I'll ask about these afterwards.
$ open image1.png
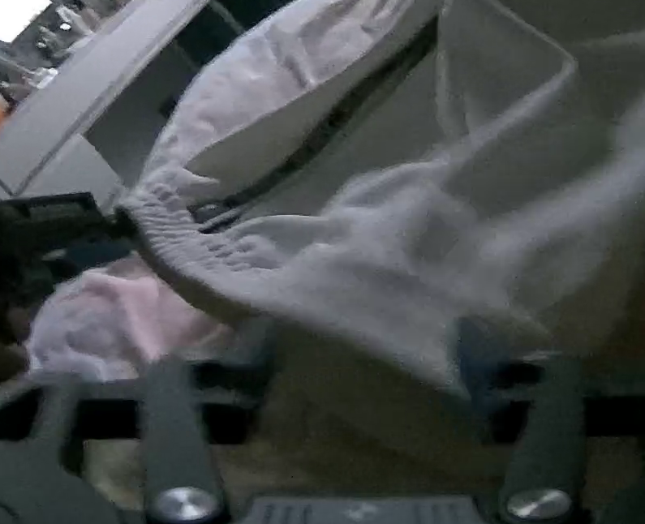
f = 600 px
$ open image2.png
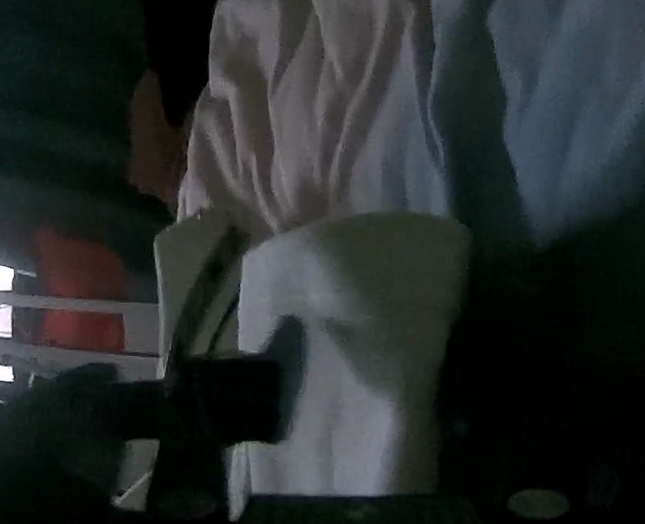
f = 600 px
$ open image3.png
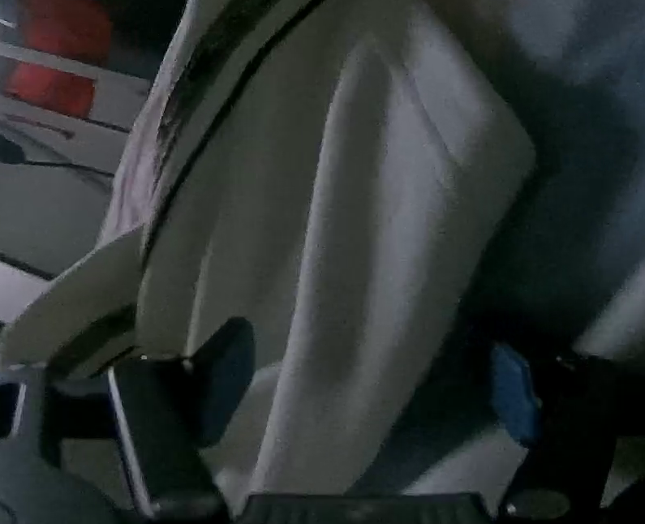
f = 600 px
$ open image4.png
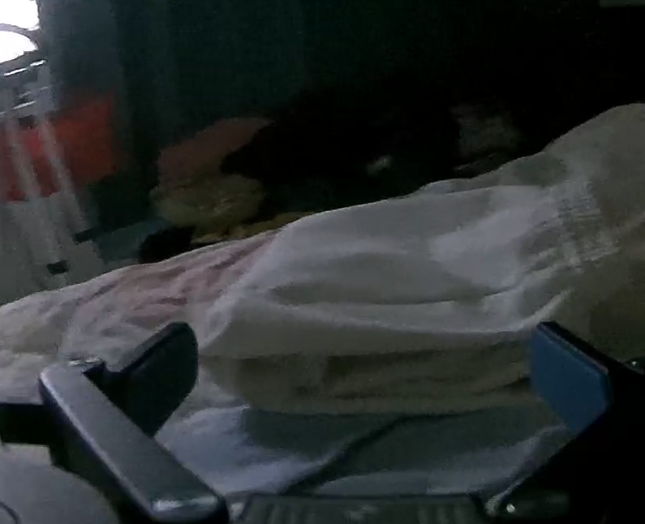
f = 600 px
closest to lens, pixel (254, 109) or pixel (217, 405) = Pixel (217, 405).
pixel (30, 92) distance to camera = 132 cm.
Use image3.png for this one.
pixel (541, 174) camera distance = 13 cm.
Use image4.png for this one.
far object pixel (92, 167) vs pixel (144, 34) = Pixel (144, 34).
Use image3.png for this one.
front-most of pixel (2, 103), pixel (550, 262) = Pixel (550, 262).
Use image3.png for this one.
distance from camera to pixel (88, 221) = 169 cm.
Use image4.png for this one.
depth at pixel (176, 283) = 71 cm.
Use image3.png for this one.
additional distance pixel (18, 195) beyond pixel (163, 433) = 156 cm.
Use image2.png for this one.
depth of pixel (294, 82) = 32 cm.
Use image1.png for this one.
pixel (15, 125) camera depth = 133 cm.
